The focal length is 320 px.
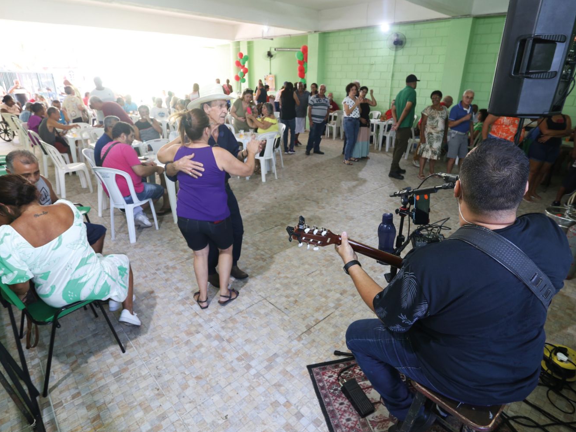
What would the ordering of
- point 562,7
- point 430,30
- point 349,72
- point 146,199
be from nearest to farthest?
1. point 562,7
2. point 146,199
3. point 430,30
4. point 349,72

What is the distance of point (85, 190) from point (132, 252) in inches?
91.6

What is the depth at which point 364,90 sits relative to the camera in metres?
6.19

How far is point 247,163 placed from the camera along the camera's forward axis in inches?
83.4

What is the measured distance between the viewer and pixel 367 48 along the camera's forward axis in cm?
831

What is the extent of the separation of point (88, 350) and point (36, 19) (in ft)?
30.6

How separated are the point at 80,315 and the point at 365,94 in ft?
18.8

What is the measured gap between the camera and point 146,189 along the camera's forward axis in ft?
11.6

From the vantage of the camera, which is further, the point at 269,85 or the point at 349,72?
the point at 269,85

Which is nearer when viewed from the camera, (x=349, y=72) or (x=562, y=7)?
(x=562, y=7)

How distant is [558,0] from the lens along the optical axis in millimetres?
2055

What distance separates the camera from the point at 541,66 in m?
2.19

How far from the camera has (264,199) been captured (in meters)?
4.51

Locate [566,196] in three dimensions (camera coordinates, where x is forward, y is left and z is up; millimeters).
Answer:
(4389, -3900, 279)

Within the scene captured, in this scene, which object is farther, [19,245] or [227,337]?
[227,337]

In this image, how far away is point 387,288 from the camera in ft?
3.58

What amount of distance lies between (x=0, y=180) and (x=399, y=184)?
4.72m

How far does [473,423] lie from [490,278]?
0.55 metres

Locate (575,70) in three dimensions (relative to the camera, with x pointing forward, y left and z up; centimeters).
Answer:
(226, -208, 105)

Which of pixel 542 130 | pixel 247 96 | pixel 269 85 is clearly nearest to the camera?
pixel 542 130

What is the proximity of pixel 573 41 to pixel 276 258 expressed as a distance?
2.79 meters

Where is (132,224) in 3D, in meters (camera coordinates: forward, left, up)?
(3.38, 1.61, -0.08)

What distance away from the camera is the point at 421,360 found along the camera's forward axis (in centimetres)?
117
